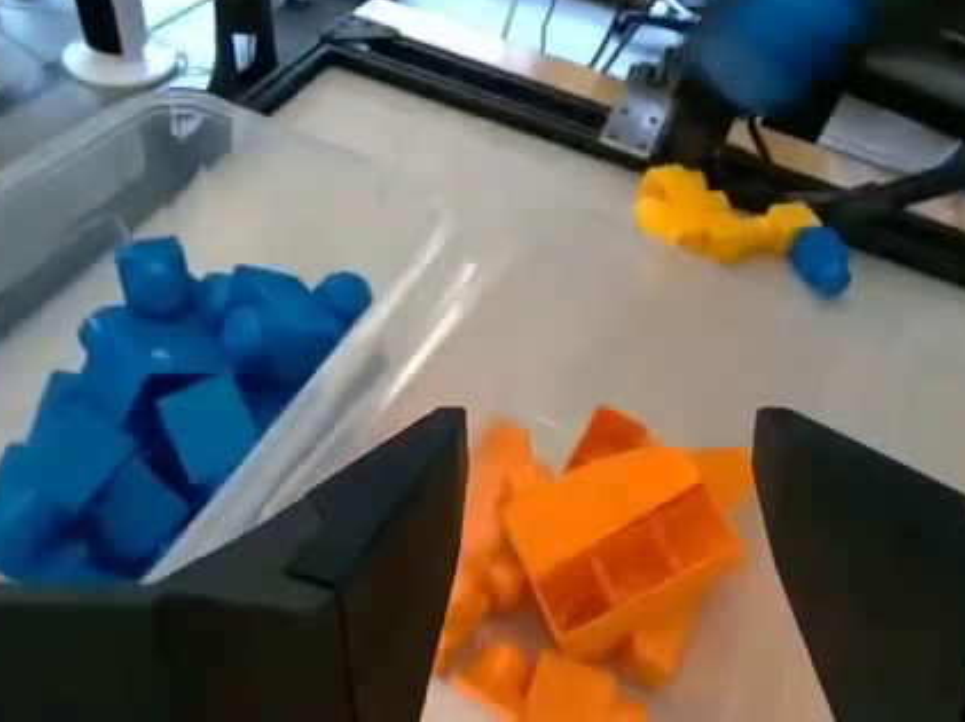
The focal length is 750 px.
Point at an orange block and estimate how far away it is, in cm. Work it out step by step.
Location: (622, 539)
Opposite edges: (533, 588), (712, 499)
Size in the image = sqrt((712 - 533)^2 + (588 - 499)^2) = 200 px
Real size ≈ 9.3 cm
Distance = focal length * real size / size in the image = 750 * 9.3 / 200 = 34.9 cm
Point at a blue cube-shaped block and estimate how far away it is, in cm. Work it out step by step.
Location: (138, 514)
Opposite edges: (99, 548), (164, 484)
Size in the image = sqrt((164 - 99)^2 + (548 - 484)^2) = 91 px
Real size ≈ 3.9 cm
Distance = focal length * real size / size in the image = 750 * 3.9 / 91 = 32.1 cm
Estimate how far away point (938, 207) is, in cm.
76.6
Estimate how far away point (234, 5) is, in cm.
198.1
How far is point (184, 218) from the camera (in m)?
0.55
